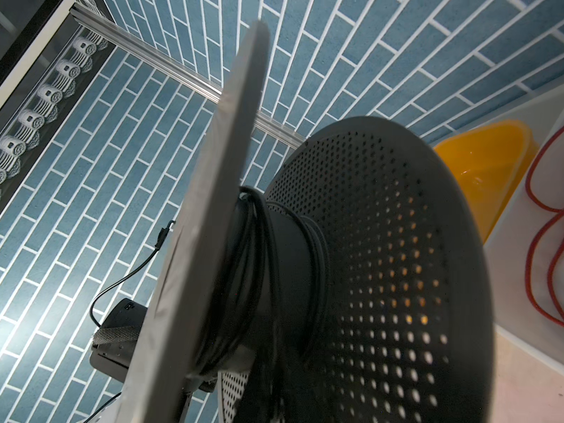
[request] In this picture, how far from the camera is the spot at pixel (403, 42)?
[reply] Around 39.4 centimeters.
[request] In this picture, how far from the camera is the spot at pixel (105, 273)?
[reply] Around 60.0 centimeters.
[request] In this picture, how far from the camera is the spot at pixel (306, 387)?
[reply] Around 7.1 centimeters.
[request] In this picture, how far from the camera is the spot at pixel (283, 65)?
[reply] Around 54.3 centimeters.
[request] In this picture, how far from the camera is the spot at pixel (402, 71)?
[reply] Around 43.7 centimeters.
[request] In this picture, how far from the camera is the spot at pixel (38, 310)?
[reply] Around 55.6 centimeters.
